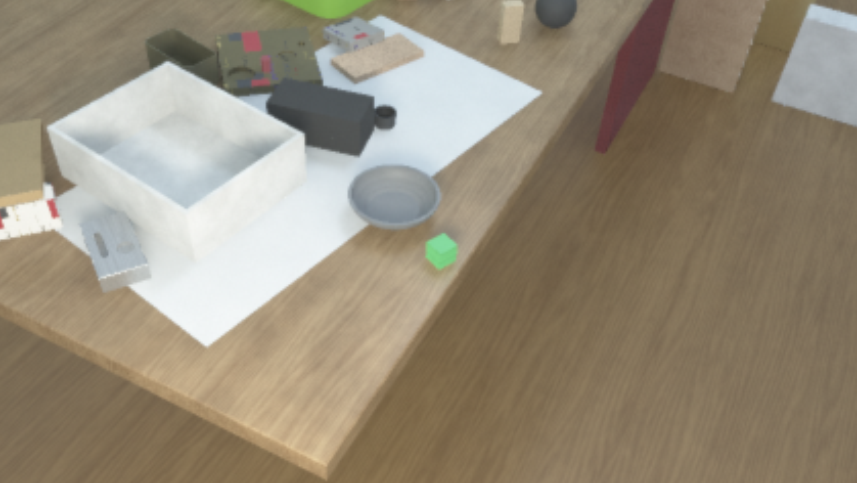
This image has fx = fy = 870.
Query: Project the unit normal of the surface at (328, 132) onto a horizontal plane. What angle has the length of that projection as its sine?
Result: 90 deg.
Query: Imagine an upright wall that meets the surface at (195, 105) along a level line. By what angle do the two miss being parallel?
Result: 0 deg.
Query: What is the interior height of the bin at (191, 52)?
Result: 1.7 inches.
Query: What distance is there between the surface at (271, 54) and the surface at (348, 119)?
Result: 9.8 inches.
